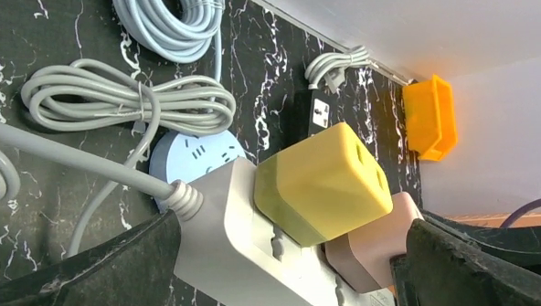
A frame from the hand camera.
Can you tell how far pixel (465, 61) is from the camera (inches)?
32.9

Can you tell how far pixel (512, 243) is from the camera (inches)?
8.7

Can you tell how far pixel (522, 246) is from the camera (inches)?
8.7

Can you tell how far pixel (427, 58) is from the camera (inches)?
32.1

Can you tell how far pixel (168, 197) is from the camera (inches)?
5.9

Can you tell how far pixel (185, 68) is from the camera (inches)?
17.3

